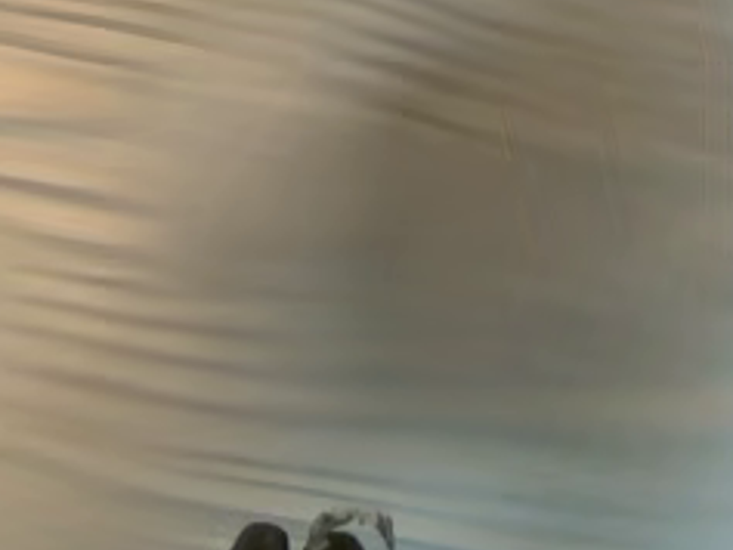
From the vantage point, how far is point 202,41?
17.1cm

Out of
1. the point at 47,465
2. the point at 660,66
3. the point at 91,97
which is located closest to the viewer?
the point at 660,66

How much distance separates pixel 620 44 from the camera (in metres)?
0.15

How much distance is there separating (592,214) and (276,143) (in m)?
0.05

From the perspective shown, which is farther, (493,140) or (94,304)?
(94,304)

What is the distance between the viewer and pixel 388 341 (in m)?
0.17

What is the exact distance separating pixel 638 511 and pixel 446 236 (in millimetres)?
55

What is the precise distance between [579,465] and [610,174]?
49 mm

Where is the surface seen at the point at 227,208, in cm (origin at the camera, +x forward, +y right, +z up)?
(17.7, -2.5, 1.2)

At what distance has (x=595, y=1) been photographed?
5.92 inches

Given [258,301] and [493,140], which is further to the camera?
[258,301]

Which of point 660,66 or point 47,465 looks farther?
point 47,465

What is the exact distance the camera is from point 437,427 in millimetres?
176

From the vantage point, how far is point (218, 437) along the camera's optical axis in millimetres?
190

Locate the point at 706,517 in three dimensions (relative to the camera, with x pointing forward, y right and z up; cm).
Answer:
(16.6, 5.4, -3.8)

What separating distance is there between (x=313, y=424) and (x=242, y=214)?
0.04 metres

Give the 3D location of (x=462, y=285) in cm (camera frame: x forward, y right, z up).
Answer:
(16.8, 1.6, -0.2)

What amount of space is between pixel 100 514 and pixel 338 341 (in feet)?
0.22

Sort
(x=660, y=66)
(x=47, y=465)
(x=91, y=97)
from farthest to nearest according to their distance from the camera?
1. (x=47, y=465)
2. (x=91, y=97)
3. (x=660, y=66)

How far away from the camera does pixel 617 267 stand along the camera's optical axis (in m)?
0.16

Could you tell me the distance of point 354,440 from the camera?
181mm

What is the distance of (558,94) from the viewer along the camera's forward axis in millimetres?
155
